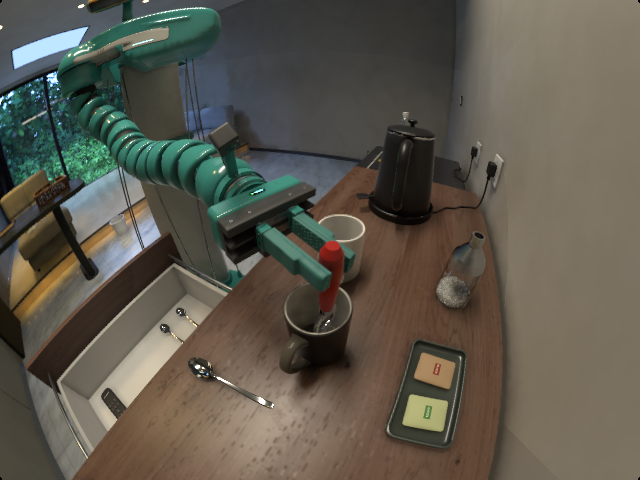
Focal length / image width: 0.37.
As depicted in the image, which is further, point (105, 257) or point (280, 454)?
point (105, 257)

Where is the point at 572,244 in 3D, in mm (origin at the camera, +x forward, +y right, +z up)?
(181, 318, -6)

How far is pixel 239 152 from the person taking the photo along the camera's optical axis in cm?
396.6

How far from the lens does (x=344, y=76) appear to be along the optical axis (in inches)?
107.17

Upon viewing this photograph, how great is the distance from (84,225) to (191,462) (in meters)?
3.341

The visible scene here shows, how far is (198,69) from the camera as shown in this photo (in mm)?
3483

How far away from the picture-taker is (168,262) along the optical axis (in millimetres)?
612

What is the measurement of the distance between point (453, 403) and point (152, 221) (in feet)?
9.458

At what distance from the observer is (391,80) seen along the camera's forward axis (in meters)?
2.507

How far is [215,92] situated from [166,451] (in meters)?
4.992

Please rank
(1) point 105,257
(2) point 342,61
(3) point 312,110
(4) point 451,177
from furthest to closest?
(3) point 312,110
(2) point 342,61
(1) point 105,257
(4) point 451,177

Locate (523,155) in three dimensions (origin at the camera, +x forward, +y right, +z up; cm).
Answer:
(36.6, 44.3, 18.4)

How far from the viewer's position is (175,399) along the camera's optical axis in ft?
0.776

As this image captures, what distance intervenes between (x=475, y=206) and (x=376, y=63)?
9.244 feet

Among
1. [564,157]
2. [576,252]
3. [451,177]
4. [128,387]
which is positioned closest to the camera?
[576,252]

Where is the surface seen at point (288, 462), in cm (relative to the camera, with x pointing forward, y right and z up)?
(18.8, -3.6, -25.4)

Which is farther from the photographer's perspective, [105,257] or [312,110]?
[312,110]

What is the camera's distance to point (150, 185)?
804 mm

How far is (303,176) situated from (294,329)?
9.469 ft

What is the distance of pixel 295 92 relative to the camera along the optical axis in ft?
10.301

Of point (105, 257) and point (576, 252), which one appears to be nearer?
point (576, 252)

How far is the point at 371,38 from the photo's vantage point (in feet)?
7.393

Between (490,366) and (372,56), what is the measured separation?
3.358 metres
